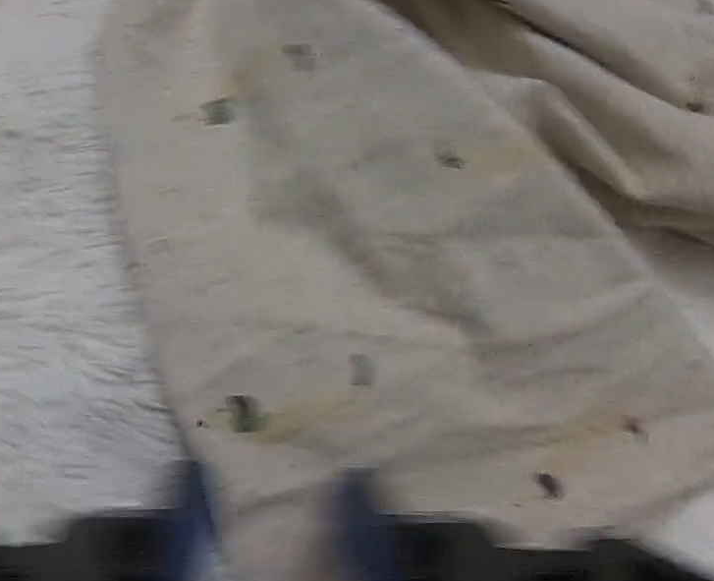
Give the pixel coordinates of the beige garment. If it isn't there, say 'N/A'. (x=400, y=223)
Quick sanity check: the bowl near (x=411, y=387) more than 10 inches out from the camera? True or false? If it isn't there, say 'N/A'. N/A
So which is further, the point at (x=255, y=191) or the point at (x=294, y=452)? The point at (x=255, y=191).
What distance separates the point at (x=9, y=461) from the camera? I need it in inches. About 5.6 inches.
